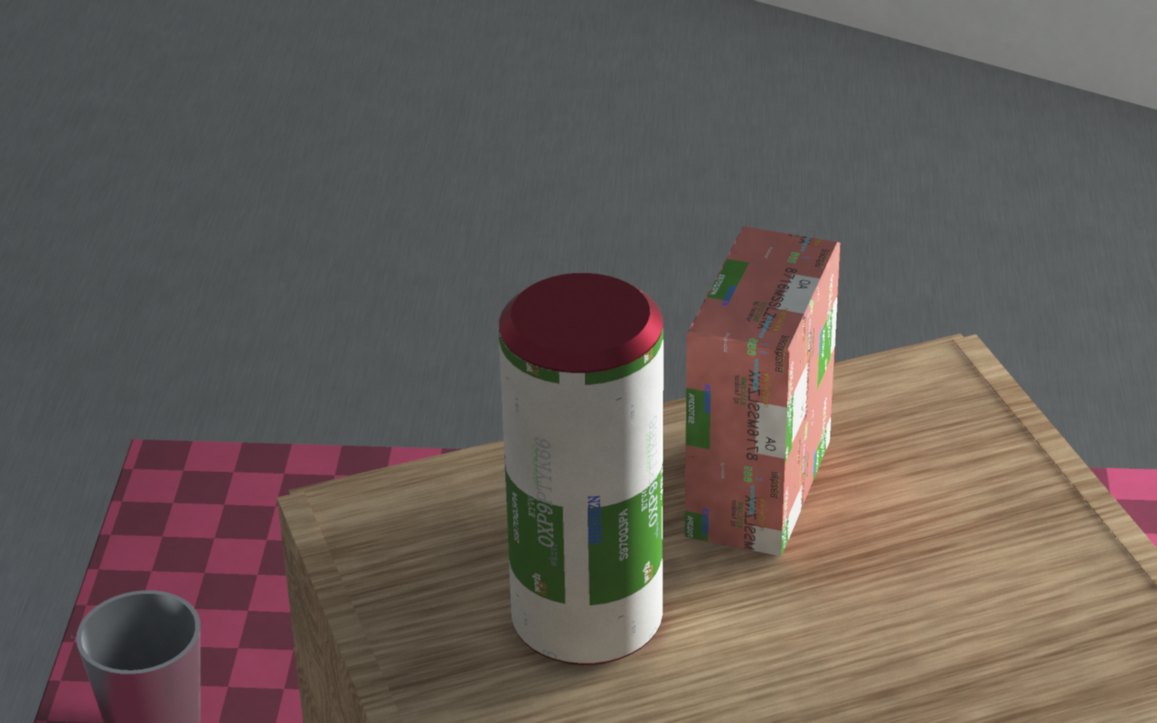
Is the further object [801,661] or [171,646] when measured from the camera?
[171,646]

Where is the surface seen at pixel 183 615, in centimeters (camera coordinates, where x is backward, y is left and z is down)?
(-155.4, 24.7, 15.9)

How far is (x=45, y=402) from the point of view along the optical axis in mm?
3385

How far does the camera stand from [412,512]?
93.1cm

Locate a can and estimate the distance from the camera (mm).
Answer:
(583, 465), 805 mm

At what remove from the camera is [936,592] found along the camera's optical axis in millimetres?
890

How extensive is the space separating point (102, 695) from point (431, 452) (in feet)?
1.27

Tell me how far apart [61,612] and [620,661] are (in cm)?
227.9

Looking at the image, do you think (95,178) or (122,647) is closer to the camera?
(122,647)

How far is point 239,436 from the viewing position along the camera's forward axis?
10.878 ft

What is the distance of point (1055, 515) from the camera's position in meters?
0.92

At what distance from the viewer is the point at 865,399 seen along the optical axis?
0.98 meters

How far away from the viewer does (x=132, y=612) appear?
1562 millimetres

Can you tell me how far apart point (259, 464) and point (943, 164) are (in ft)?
7.20

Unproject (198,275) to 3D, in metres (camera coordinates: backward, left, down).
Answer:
(-3.628, 0.554, -0.126)

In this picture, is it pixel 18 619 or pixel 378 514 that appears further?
pixel 18 619

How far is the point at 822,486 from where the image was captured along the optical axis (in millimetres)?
939

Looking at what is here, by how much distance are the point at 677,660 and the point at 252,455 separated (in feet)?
3.32
